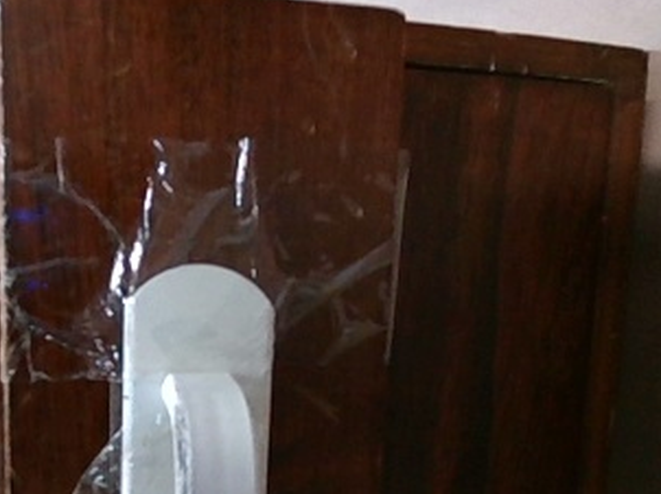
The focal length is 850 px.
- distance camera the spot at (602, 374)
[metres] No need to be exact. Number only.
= 0.30
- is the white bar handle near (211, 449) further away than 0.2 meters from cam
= no
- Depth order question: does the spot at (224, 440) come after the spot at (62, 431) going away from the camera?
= no
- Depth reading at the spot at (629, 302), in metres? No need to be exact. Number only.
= 0.30
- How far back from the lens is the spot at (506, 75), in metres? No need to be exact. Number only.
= 0.28
